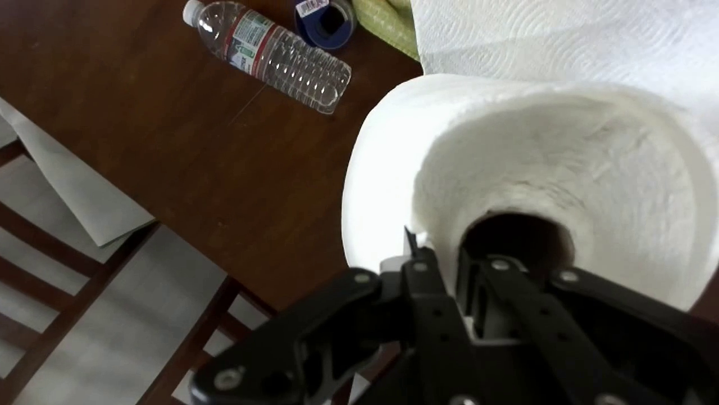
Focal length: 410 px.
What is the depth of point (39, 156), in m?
0.797
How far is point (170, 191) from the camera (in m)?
0.644
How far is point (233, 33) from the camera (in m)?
0.465
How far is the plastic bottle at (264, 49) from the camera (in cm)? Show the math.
Actual span ≈ 6.5 cm
Opposite edges: (250, 75), (278, 25)
Span in pixels = sqrt((278 - 250)^2 + (75 - 25)^2) = 57 px
Depth = focal length * actual span / span in pixels = 410 * 6.5 / 57 = 46.8 cm
